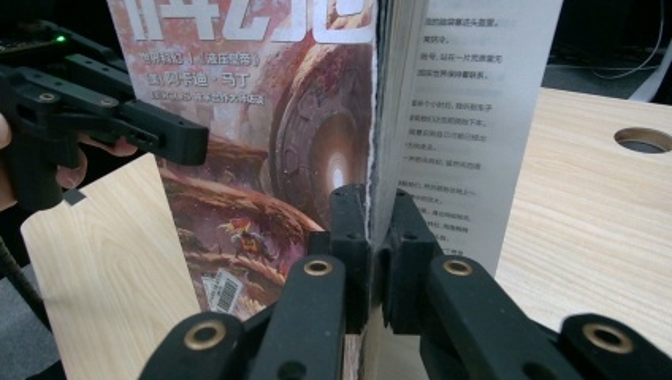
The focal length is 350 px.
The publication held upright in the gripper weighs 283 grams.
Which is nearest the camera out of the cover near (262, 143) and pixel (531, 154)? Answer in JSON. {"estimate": "cover near (262, 143)"}
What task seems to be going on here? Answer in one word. Grasping
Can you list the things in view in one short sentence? A magazine or book with a colourful cover, black gripper fingers, another black gripper with part of a hand, a light wooden table and some cables are in view.
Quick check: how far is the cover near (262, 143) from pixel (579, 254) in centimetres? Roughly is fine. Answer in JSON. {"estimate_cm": 26}
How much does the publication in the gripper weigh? It weighs 283 grams.
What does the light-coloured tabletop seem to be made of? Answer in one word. Wood
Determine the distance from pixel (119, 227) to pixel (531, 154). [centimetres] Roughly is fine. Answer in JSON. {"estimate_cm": 47}
